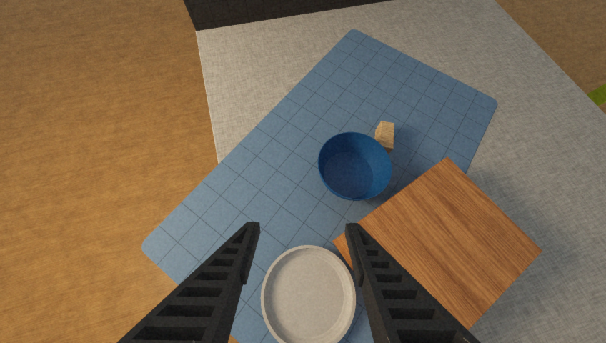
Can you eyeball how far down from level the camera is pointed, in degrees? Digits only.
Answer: 67
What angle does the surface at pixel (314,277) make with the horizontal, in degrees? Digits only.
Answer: 0
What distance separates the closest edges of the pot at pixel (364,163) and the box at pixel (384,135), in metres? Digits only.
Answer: 0.011
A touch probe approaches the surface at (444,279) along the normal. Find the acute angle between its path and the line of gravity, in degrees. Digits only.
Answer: 0
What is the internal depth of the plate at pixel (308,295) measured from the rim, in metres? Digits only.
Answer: 0.011
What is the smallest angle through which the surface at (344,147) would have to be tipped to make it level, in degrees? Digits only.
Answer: 67
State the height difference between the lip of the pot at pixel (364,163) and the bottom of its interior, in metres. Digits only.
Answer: 0.048
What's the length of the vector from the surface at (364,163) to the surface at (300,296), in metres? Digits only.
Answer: 0.259
